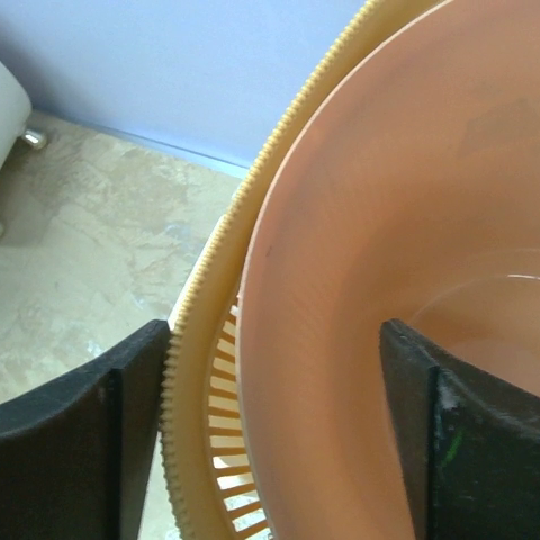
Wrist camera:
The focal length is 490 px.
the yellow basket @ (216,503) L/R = left
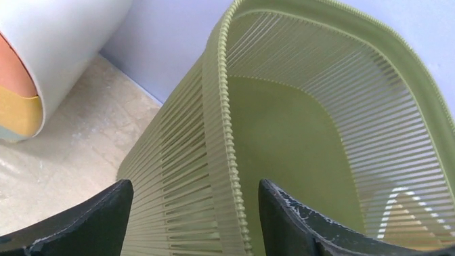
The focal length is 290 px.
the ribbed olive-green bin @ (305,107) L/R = right
